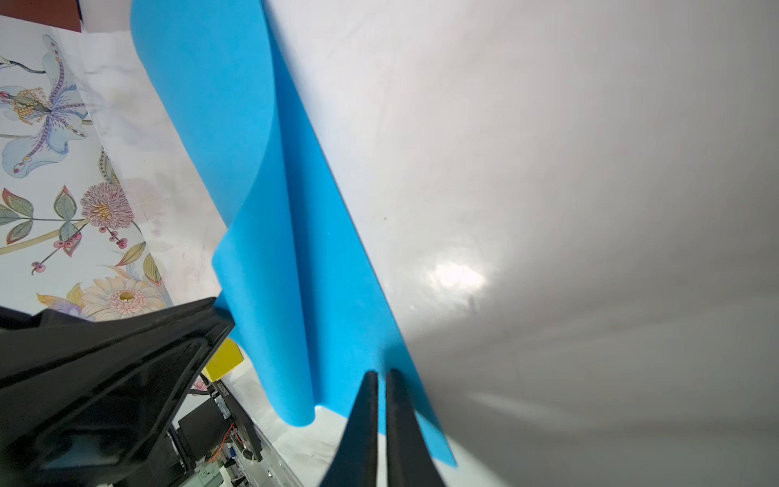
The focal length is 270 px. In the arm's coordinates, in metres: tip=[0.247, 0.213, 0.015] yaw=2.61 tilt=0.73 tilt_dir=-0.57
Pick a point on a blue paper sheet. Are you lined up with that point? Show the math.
Blue paper sheet: at (317, 332)
Where the gripper would land if it went straight down: (385, 375)
Gap right in the picture ≈ -0.038 m
Gap up in the picture ≈ -0.004 m
Picture right, in the arm's axes = (cos(yaw), sin(yaw)) = (cos(2.61), sin(2.61)) = (-0.862, 0.507)
Picture up, in the arm's axes = (-sin(yaw), cos(yaw)) = (-0.507, -0.862)
Move = gap right × picture right + gap up × picture up = -0.038 × (-0.862, 0.507) + (-0.004) × (-0.507, -0.862) = (0.035, -0.016) m
Target = tip + move = (0.247, 0.213) + (0.035, -0.016) = (0.282, 0.197) m
Distance to move = √(0.035² + (-0.016)²) = 0.038 m
Lined up (within 0.02 m)? 0.038 ≥ 0.02, so no
